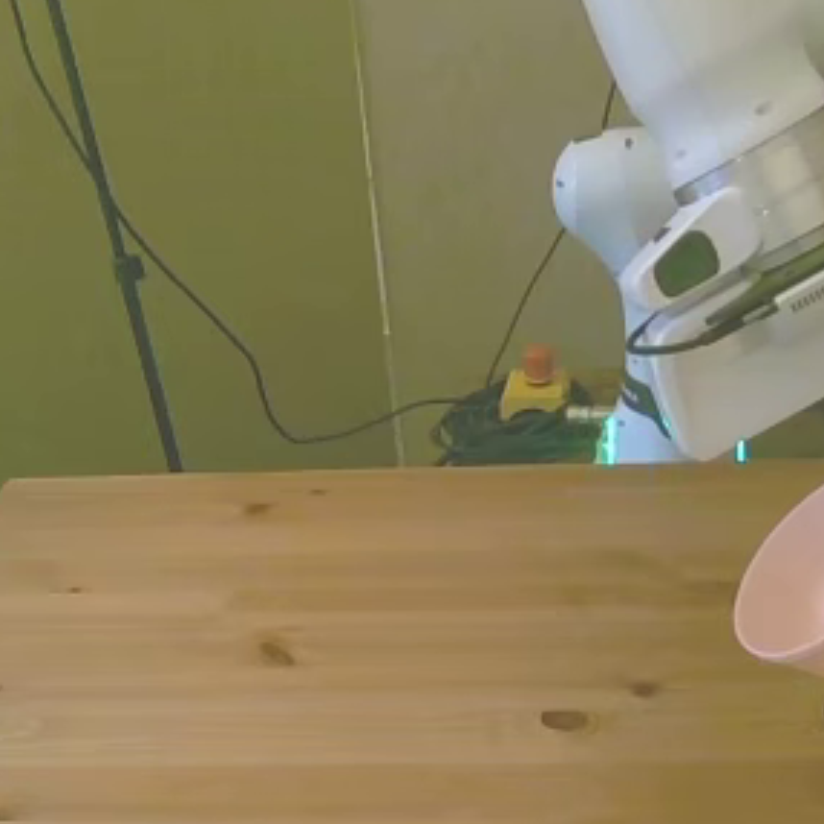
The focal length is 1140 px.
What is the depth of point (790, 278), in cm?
54.6
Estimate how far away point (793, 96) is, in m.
0.514
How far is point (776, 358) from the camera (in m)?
0.565
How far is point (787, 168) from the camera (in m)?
0.517
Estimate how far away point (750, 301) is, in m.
0.555
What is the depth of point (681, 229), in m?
0.546
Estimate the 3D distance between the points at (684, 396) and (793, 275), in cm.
7.7
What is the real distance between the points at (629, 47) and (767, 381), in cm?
17.0
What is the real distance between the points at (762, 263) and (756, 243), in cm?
2.5
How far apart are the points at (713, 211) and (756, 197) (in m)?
0.020
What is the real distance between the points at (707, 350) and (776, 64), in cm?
13.2
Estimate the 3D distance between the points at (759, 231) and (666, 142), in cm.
6.3
